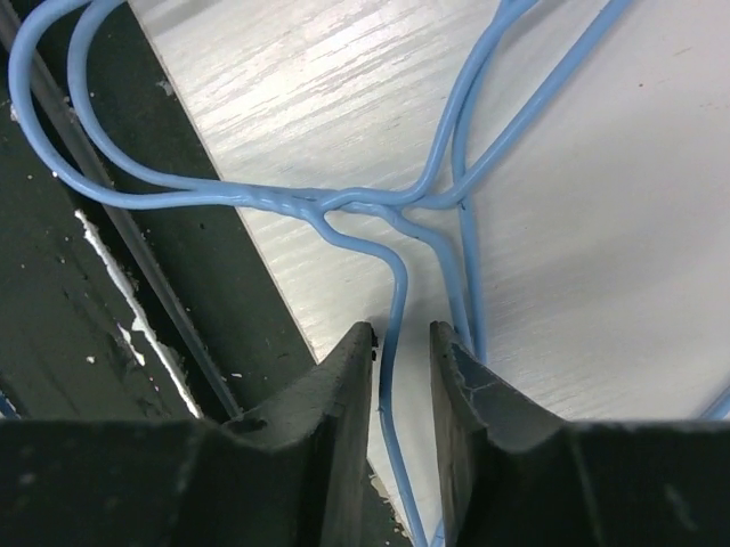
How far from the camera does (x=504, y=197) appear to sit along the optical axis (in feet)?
0.451

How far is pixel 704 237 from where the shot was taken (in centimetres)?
13.2

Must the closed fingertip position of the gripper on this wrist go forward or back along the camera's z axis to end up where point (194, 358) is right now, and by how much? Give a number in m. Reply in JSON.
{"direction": "forward", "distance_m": 0.018}

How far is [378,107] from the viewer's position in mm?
136

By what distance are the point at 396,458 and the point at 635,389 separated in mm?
79

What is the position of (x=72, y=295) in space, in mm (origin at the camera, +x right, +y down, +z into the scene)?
(-92, 7, 163)

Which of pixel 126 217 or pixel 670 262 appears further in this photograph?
pixel 126 217

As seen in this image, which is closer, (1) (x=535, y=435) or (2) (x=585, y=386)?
(1) (x=535, y=435)

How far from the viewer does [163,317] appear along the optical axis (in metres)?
0.164

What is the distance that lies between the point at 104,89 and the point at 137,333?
0.074 m

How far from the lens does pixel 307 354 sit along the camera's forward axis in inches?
6.33

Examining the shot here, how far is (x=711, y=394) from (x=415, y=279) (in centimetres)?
9.9

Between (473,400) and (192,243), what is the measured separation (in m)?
0.105

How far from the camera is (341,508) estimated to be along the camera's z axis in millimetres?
74

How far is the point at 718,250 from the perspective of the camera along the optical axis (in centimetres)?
13.2

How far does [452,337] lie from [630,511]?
9.5 centimetres

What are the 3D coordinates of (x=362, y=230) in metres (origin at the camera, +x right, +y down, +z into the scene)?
(0.000, -0.013, 0.146)

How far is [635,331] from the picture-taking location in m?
0.142

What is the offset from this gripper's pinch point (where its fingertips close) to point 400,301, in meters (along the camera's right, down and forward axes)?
(0.000, -0.009, 0.000)

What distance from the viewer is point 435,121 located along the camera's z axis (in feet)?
0.443

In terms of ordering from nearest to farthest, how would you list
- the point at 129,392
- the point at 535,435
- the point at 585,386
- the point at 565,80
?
the point at 535,435 → the point at 565,80 → the point at 585,386 → the point at 129,392

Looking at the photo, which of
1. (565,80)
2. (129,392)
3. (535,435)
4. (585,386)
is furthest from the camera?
(129,392)

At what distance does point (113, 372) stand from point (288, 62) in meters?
0.113

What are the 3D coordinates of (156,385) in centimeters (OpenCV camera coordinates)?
(-6.8, 3.7, 16.7)

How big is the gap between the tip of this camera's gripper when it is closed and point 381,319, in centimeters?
0.7

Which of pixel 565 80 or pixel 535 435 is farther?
pixel 565 80

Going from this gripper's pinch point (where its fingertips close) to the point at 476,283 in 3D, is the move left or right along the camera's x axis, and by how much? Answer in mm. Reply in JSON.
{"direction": "right", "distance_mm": 22}
